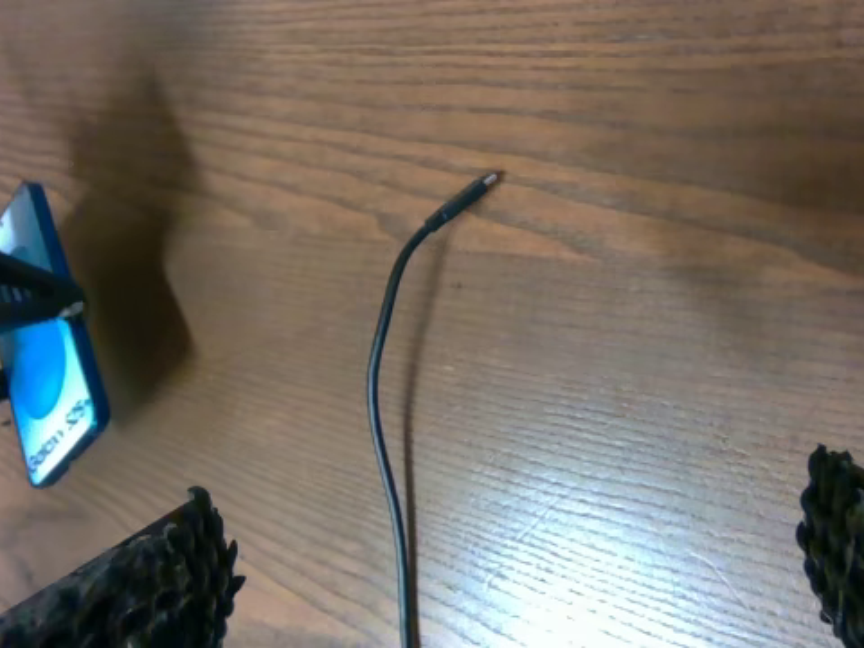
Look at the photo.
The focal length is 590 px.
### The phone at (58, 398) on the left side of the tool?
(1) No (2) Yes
(2) Yes

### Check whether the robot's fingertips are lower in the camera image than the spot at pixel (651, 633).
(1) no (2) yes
(1) no

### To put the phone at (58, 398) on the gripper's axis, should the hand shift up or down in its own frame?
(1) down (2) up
(1) down

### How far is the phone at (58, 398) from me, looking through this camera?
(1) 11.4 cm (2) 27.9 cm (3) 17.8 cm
(2) 27.9 cm

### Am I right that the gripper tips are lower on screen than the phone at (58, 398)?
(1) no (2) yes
(2) yes

